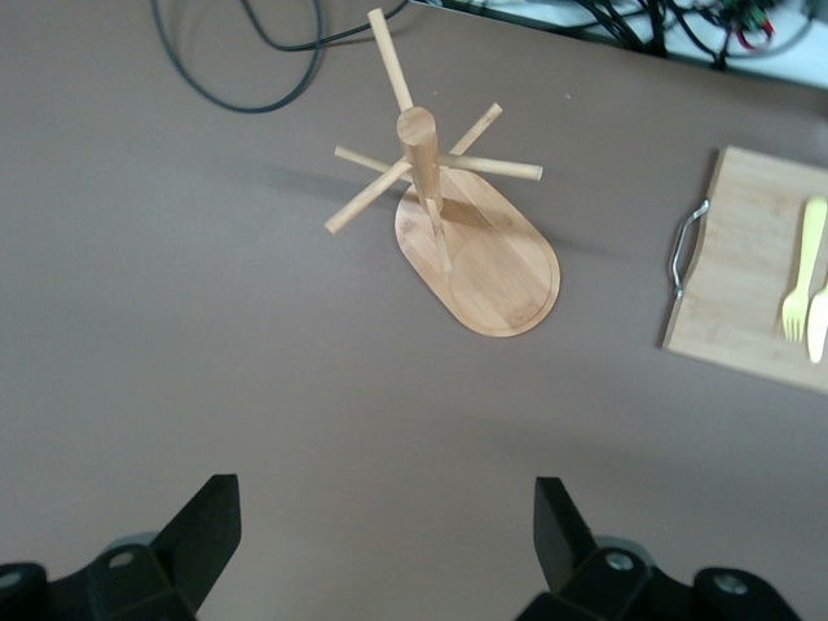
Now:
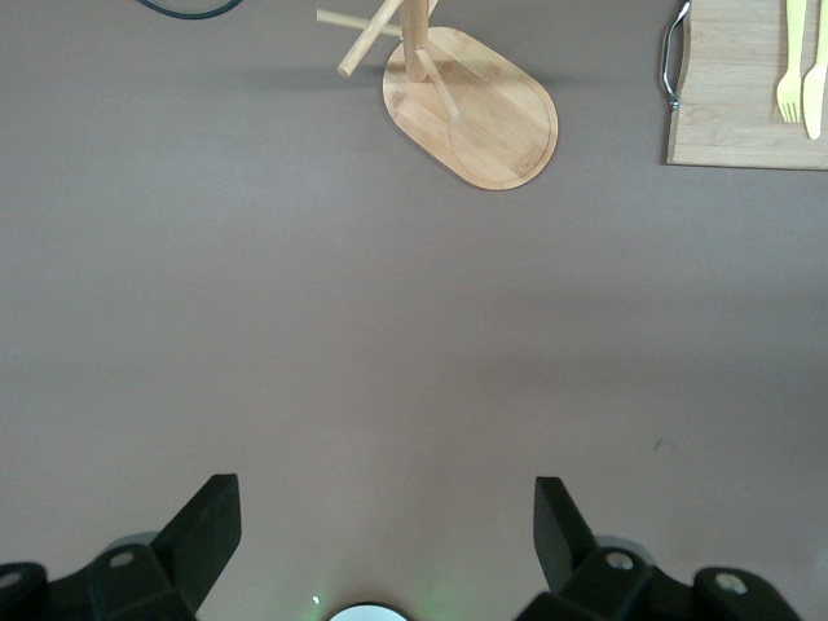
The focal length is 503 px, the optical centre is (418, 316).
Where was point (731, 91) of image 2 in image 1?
[737, 294]
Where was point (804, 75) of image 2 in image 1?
[811, 297]
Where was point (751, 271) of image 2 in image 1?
[731, 476]
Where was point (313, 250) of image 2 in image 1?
[292, 349]
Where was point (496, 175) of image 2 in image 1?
[487, 320]
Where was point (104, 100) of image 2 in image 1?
[133, 163]
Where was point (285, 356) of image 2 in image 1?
[237, 447]
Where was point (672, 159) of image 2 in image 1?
[667, 346]
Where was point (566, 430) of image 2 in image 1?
[506, 596]
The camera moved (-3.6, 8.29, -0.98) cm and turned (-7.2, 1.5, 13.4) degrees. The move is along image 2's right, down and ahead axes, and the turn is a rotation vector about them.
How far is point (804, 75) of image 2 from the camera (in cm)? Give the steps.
Match in image 1: (811, 297)
Lens distortion: small
Without the rotation = (811, 297) rotated by (7.2, -1.5, -13.4) degrees = (777, 145)
Shift in y = 145 - 75 = 70 px
Pixels from centre = 145 - 316 = -171 px
Depth = (focal length · move down - pixels from centre · move ahead) / shift = (503 · 8.29 - (-171) · (-0.98)) / 70 = (4169.87 - 167.58) / 70 = 4002.29 / 70 = 57.2 cm
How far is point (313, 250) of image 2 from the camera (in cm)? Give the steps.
Match in image 1: (292, 349)
Lens distortion: small
Without the rotation = (292, 349) rotated by (7.2, -1.5, -13.4) degrees = (282, 316)
Shift in y = 316 - 250 = 66 px
Pixels from centre = 316 - 316 = 0 px
Depth = (focal length · move down - pixels from centre · move ahead) / shift = (503 · 8.29 - 0 · (-0.98)) / 66 = (4169.87 - 0) / 66 = 4169.87 / 66 = 63.2 cm
